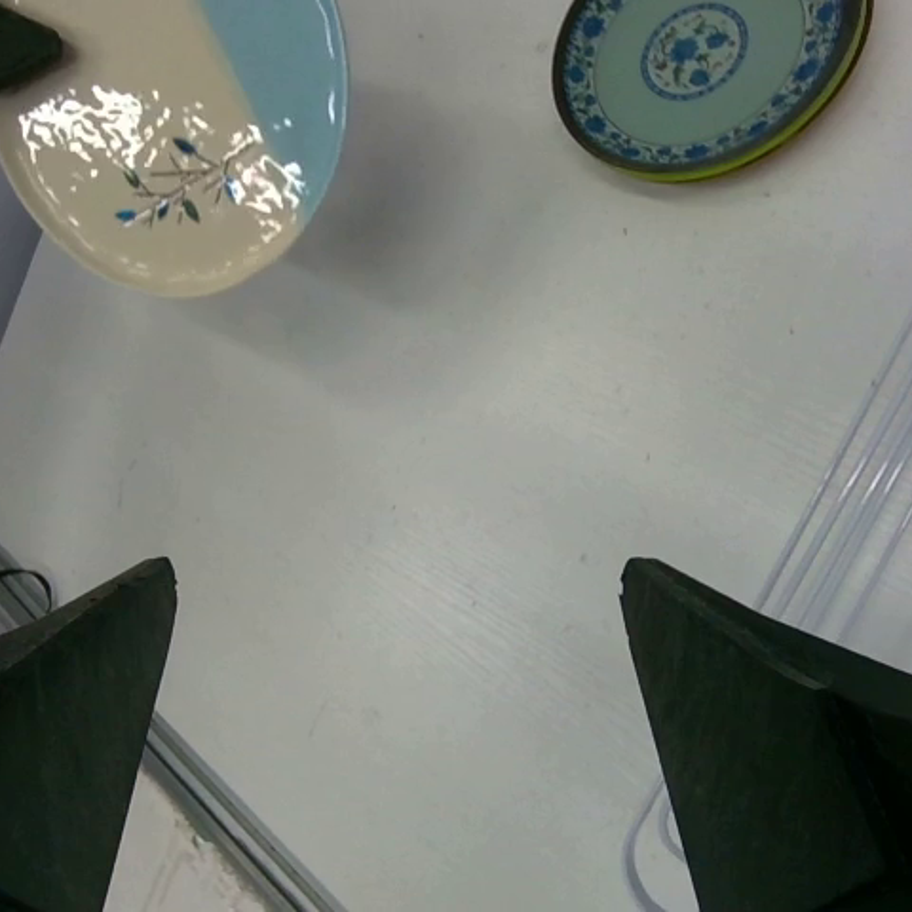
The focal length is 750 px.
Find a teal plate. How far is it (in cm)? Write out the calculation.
Location: (675, 90)
Edges: (555, 90), (836, 90)
Apparent size = 836 - 555 = 281 px
Physical size: about 14.1 cm
Depth = focal length * physical size / apparent size = 750 * 14.1 / 281 = 37.6 cm
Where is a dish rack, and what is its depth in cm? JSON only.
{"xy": [886, 570], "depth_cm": 33.3}
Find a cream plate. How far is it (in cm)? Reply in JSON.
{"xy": [173, 152], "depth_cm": 38.5}
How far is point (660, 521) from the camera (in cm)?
38.9
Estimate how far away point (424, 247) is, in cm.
48.9
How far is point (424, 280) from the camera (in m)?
0.486
